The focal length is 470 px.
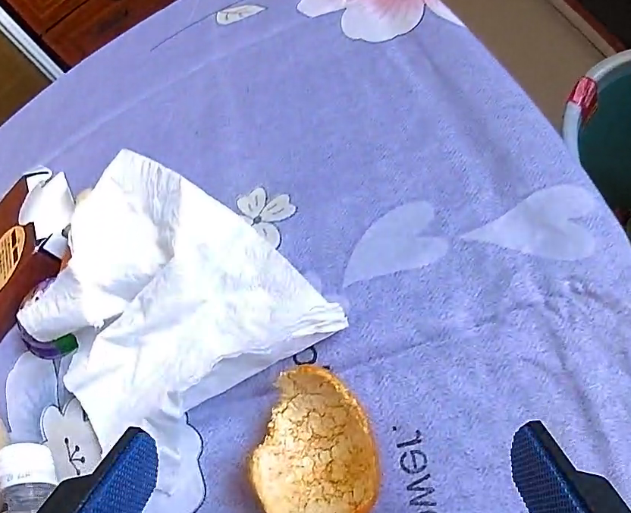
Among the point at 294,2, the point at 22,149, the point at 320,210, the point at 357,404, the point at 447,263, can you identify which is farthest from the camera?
the point at 22,149

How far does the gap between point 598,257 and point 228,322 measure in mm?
162

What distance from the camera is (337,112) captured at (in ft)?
0.81

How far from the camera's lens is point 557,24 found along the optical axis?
33.40 inches

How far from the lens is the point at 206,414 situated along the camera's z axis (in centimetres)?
19.3

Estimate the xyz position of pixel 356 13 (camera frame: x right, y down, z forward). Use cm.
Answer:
(2.6, -16.7, 28.8)

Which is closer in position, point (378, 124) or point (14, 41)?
point (378, 124)

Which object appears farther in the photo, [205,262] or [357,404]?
[205,262]

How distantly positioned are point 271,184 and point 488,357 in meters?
0.14

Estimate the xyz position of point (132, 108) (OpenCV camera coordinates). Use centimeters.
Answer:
(-14.0, -11.6, 32.7)

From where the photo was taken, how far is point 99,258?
0.21 metres

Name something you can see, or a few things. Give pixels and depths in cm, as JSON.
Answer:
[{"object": "dried orange peel", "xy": [318, 479], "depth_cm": 16.2}]

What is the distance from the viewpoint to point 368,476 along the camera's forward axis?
0.15 meters

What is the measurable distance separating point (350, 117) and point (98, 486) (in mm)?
213

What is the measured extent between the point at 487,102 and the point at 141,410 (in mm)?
229

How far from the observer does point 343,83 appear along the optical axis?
0.845 ft

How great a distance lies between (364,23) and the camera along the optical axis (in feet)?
0.92

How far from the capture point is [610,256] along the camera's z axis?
0.537 ft
